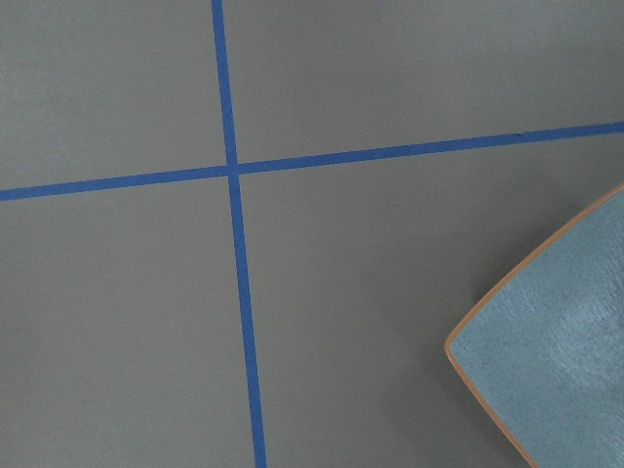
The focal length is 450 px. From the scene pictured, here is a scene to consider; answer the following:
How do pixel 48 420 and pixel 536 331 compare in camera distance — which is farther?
pixel 48 420

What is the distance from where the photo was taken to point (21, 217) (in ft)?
1.38

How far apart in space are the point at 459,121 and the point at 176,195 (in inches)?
10.73

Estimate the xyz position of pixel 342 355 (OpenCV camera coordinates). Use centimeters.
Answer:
(2.8, 10.7, 40.5)

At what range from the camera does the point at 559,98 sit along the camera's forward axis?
0.42m

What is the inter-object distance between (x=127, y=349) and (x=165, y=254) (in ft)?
0.30

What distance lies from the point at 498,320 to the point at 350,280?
0.13m

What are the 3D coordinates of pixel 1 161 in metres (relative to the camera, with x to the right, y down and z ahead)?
(-0.293, -0.070, 0.426)

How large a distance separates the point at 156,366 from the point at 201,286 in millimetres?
81

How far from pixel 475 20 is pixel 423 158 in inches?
5.67

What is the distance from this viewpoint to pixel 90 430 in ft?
1.32

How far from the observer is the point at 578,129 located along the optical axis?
421 mm

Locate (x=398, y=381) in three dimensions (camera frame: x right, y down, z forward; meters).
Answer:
(0.077, 0.129, 0.402)

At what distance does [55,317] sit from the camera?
0.41 m

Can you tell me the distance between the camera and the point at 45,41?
43.6cm

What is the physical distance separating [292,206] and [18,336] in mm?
277

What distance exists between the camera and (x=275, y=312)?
0.41 metres

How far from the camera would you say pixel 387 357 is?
0.40 m

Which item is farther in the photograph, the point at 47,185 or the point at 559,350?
the point at 47,185

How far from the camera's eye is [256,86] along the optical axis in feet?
1.41

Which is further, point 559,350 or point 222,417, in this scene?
point 222,417
